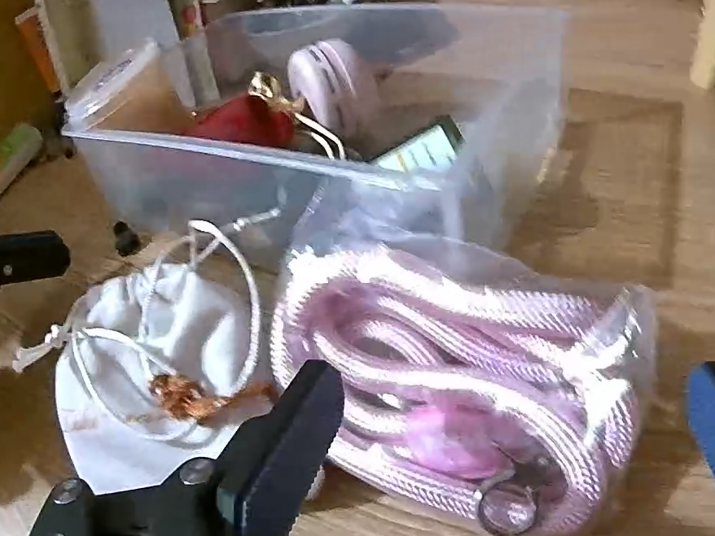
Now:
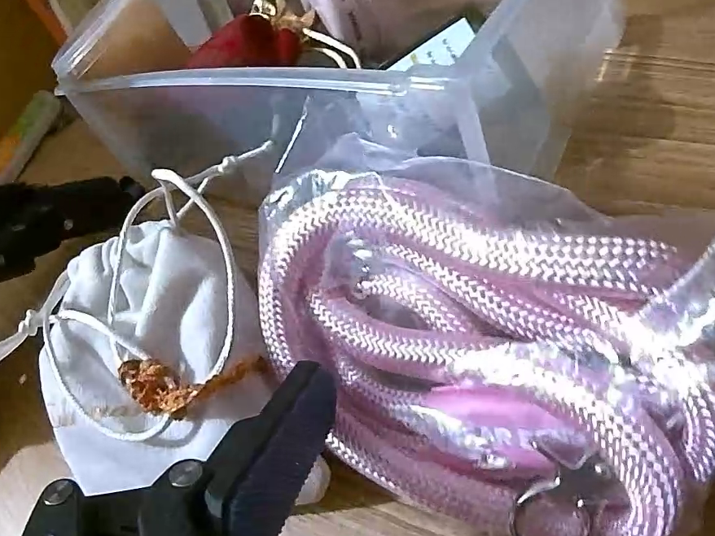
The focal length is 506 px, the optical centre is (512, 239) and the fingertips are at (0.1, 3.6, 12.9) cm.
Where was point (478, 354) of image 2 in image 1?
[450, 375]
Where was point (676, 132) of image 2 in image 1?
[602, 223]
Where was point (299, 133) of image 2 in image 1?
[314, 207]
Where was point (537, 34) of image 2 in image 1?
[495, 143]
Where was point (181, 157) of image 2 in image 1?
[179, 210]
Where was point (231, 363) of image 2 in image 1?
[248, 383]
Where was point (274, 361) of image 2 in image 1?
[279, 385]
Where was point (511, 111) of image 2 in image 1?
[475, 203]
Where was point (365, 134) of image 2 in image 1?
[367, 212]
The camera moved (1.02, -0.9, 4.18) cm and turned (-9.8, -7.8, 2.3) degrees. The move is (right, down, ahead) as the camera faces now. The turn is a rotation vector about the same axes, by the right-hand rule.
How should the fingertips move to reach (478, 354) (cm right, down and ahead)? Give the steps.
In image 1: (450, 375)
Lens distortion: small
Corrected for the turn = (450, 375) rotated by (9.8, 7.8, -2.3) degrees = (524, 286)
Parallax in y = 286 − 354 = -68 px
Pixels from centre = 286 − 239 = 47 px
Depth = (focal length × move down − pixels from centre × move ahead) ÷ parallax = (506 × (-0.9) − 47 × 4.18) ÷ (-68) = (-455.4 − 196.46) ÷ (-68) = -651.86 ÷ (-68) = 9.6 cm
Right of the camera = (x − centre x) × depth ÷ focal length = (478 − 512) × 9.6 ÷ 506 = -0.6 cm
Down from the camera = (y − centre y) × depth ÷ focal length = (354 − 239) × 9.6 ÷ 506 = 2.2 cm
From the fingertips = (right, down, depth) − fingertips = (-0.6, 2.2, 9.6) − (0.1, 3.6, 12.9) = (-0.7, -1.4, -3.3) cm
Would closing now pinch that exact spot? no
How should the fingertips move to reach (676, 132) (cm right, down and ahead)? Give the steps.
In image 1: (602, 223)
Lens distortion: small
Corrected for the turn = (602, 223) rotated by (9.8, 7.8, -2.3) degrees = (676, 128)
Parallax in y = 128 − 132 = -4 px, too small to triangulate
Depth by eye ≈ 18.4 cm
Right of the camera ≈ 6.3 cm
Down from the camera ≈ -4.1 cm
From the fingertips = (right, down, depth) − fingertips = (6.3, -4.1, 18.4) − (0.1, 3.6, 12.9) = (6.2, -7.7, 5.5) cm
Would closing now pinch that exact spot? no
